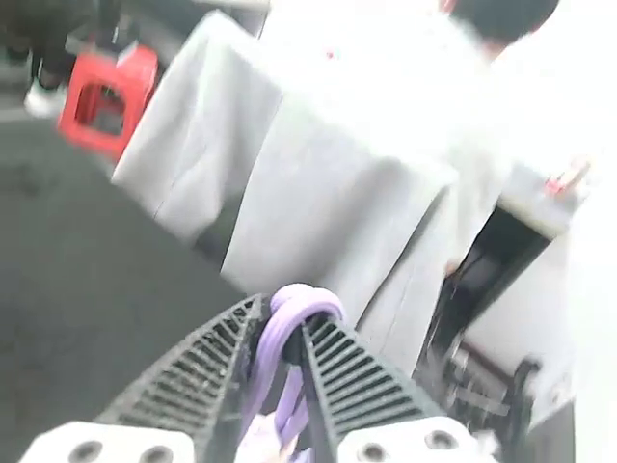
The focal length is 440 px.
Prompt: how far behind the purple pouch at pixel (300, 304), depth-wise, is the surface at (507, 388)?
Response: About 1.490 meters

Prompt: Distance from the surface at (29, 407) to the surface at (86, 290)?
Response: About 0.144 meters

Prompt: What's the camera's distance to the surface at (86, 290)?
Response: About 0.500 meters

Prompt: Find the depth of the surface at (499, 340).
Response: About 1.765 meters

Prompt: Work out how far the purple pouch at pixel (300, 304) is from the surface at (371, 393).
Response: About 0.036 meters

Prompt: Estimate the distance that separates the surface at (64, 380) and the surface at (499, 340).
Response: About 1.725 meters

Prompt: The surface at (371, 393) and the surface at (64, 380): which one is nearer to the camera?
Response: The surface at (371, 393)

